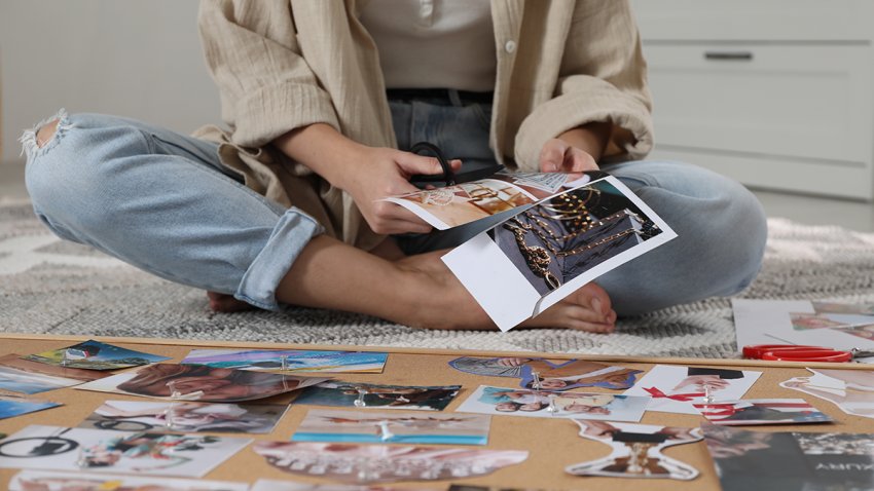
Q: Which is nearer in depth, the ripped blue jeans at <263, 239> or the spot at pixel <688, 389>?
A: spot at pixel <688, 389>
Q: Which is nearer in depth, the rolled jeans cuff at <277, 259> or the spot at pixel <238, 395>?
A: spot at pixel <238, 395>
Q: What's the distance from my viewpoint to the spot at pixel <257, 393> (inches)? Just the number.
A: 50.5
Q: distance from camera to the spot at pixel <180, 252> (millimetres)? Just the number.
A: 1635
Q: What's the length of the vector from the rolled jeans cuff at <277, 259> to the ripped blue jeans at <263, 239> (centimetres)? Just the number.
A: 2.5
